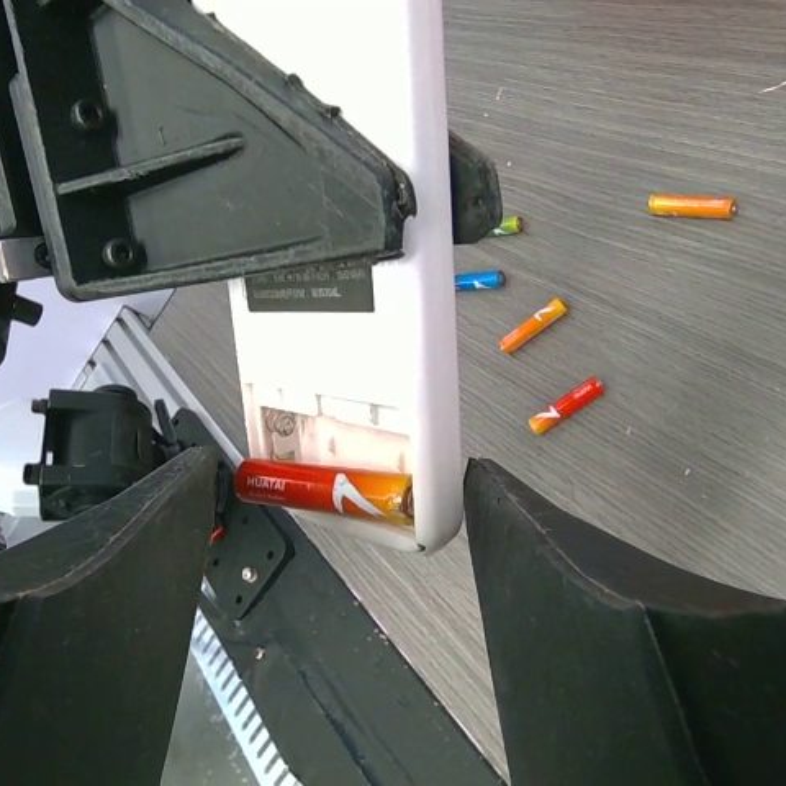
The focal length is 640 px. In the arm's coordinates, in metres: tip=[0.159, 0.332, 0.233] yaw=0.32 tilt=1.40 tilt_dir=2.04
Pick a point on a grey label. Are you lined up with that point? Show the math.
Grey label: at (331, 287)
Where the gripper would land if lowered vertically: (337, 469)
Offset right in the image ≈ 0.027 m
Offset up in the image ≈ 0.020 m
Image right, in the arm's axes = (cos(yaw), sin(yaw)) = (cos(0.32), sin(0.32)) = (0.949, 0.315)
Image up, in the arm's axes = (-sin(yaw), cos(yaw)) = (-0.315, 0.949)
Move = offset right × image right + offset up × image up = 0.027 × (0.949, 0.315) + 0.020 × (-0.315, 0.949) = (0.019, 0.027) m
Target = tip + move = (0.159, 0.332) + (0.019, 0.027) = (0.178, 0.359) m
Distance to move = √(0.019² + 0.027²) = 0.033 m
Lined up (within 0.02 m)? 0.033 ≥ 0.02, so no
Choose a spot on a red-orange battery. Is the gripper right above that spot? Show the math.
Red-orange battery: at (323, 490)
Where the gripper would land if lowered vertically: (337, 469)
Offset right in the image ≈ 0.007 m (as if seen from straight overhead; perspective puts the point's pixel left of the landing spot)
Offset up in the image ≈ -0.010 m
Image right, in the arm's axes = (cos(yaw), sin(yaw)) = (cos(0.32), sin(0.32)) = (0.949, 0.315)
Image up, in the arm's axes = (-sin(yaw), cos(yaw)) = (-0.315, 0.949)
Move = offset right × image right + offset up × image up = 0.007 × (0.949, 0.315) + (-0.010) × (-0.315, 0.949) = (0.010, -0.007) m
Target = tip + move = (0.159, 0.332) + (0.010, -0.007) = (0.169, 0.325) m
Distance to move = √(0.010² + (-0.007)²) = 0.012 m
Lined up (within 0.02 m)? 0.012 < 0.02, so yes
